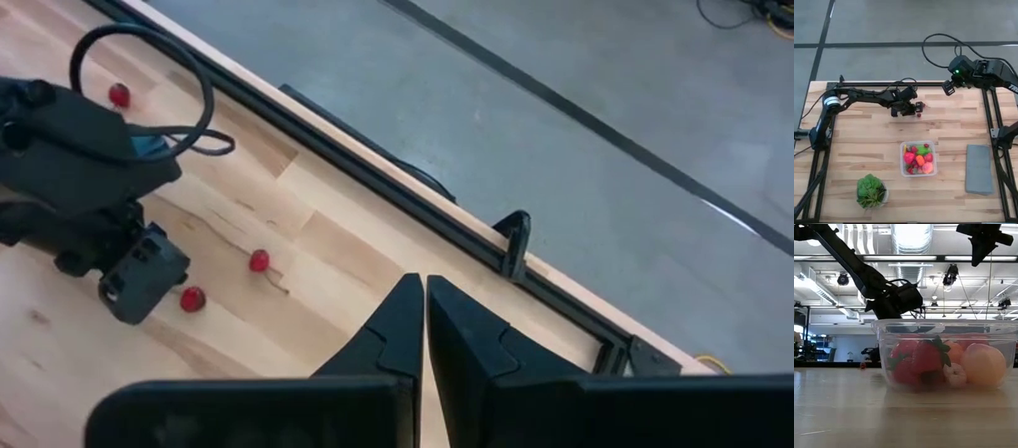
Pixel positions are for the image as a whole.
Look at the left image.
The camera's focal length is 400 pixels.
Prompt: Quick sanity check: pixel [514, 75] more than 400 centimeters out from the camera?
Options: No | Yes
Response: No

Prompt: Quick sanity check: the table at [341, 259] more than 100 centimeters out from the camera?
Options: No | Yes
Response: No

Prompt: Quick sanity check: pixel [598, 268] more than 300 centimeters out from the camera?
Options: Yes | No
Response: No

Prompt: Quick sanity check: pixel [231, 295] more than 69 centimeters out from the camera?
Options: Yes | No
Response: No

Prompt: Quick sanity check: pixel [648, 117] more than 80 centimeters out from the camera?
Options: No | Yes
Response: Yes

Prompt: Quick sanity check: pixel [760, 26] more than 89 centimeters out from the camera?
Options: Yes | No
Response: Yes

